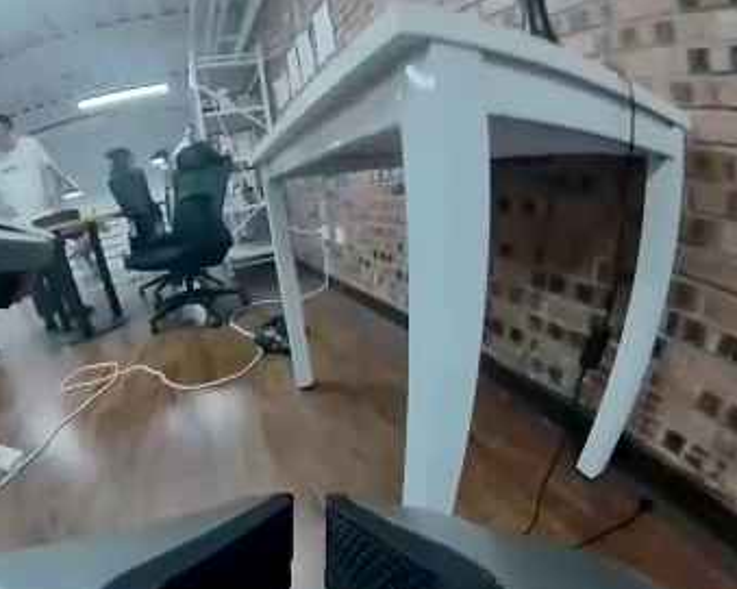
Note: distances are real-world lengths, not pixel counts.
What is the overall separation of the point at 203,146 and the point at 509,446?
7.444 feet

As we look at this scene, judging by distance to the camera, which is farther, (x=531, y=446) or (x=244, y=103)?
(x=244, y=103)

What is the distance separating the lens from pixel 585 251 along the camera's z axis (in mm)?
707

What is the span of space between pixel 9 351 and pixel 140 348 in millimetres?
1332

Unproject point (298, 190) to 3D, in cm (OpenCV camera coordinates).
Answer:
(-51.2, -80.5, 243.4)

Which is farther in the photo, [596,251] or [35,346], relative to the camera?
[35,346]

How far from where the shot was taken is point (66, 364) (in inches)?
50.42

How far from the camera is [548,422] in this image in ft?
2.76

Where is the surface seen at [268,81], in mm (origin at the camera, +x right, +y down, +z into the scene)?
(-774, -1825, 2473)

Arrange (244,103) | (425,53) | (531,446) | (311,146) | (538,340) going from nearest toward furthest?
(425,53) → (311,146) → (531,446) → (538,340) → (244,103)

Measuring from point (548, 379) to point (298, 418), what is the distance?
2.363ft

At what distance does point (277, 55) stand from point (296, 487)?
2.76 meters

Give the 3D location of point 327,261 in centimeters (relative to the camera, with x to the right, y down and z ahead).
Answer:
(-27.5, -22.4, 221.5)

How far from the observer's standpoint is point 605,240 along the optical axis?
65.9cm

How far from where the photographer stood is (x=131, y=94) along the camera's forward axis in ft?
10.64

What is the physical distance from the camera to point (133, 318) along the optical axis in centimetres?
191.3

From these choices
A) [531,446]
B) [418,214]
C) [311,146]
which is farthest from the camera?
[531,446]

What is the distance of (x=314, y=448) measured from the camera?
79.3cm

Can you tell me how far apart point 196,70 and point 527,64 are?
3.06 meters

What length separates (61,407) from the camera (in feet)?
3.01

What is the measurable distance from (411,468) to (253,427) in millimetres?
669

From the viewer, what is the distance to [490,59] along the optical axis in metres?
0.23

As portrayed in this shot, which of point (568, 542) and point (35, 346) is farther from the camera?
point (35, 346)
